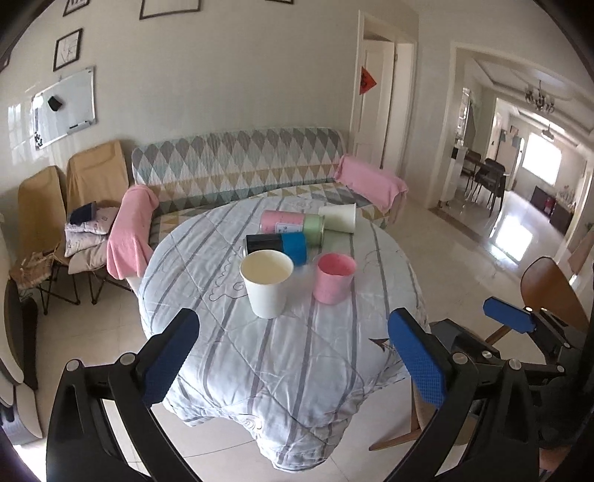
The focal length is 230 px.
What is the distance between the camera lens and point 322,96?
1.595 m

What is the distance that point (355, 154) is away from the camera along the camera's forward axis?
280.6cm

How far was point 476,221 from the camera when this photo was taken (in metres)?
2.290

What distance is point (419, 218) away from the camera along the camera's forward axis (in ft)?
7.100

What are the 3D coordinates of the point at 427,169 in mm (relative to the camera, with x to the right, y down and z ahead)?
(1591, -870, 2232)

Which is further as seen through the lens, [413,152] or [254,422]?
[413,152]

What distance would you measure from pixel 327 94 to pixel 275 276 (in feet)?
6.121

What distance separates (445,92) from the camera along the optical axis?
163.7cm

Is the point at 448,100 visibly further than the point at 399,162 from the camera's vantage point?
No

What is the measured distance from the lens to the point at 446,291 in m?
1.313

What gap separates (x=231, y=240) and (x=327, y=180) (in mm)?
1416

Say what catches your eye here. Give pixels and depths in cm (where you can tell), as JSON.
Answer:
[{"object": "wooden chair", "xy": [550, 289]}, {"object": "pink cup", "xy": [333, 277], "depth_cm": 32.7}, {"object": "round table", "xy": [297, 356], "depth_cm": 28.3}, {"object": "white paper cup", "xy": [266, 284], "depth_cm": 28.6}, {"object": "patterned sofa", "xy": [238, 167], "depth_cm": 141.2}]

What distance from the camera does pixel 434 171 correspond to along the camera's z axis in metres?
2.164

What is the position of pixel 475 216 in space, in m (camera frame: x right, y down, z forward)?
(2.556, -0.381, 2.419)

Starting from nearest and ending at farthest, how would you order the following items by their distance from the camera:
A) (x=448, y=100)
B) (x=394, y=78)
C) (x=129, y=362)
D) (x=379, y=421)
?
1. (x=129, y=362)
2. (x=379, y=421)
3. (x=448, y=100)
4. (x=394, y=78)

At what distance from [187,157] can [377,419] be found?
5.623 ft

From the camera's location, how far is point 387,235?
539 millimetres

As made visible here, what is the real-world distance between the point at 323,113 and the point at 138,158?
57.64 inches
